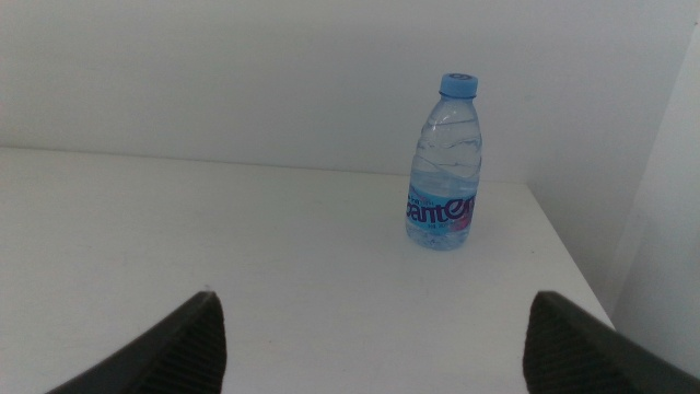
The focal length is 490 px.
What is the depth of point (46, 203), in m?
0.51
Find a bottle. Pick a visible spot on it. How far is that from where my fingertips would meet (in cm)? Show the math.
Where the fingertips would meet: at (377, 327), depth ≈ 11.9 cm
Bottle: at (445, 167), depth ≈ 44.8 cm
Ahead = object depth - fingertip depth = 44.8 - 11.9 = 32.9 cm
Right of the fingertips ≈ 8.0 cm
Down from the fingertips ≈ -5.7 cm
Distance = sqrt(ahead^2 + right^2 + down^2) = sqrt(32.9^2 + 8.0^2 + (-5.7)^2) = 34.3 cm
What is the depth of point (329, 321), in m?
0.39
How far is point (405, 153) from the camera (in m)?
0.64
